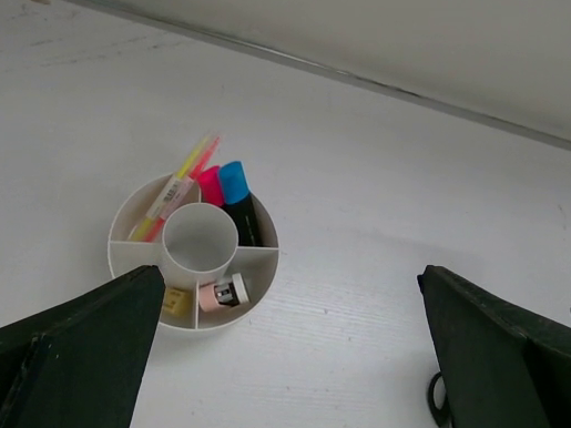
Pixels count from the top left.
Tell me if the tray is beyond 64 centimetres from the camera. (Y/N)
It may not be in the frame, in which case answer 'skip'. N
